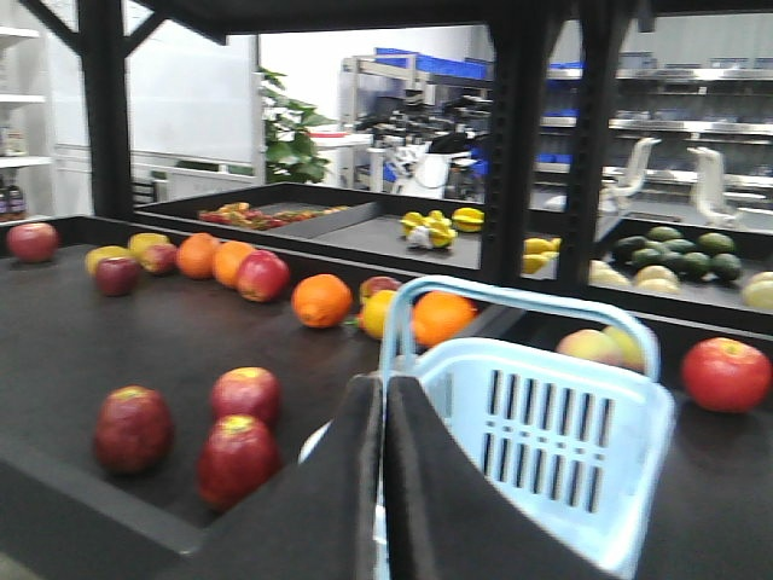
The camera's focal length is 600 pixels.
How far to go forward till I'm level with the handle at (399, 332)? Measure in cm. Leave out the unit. 32.5
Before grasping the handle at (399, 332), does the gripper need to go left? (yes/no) No
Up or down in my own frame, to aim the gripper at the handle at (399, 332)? down
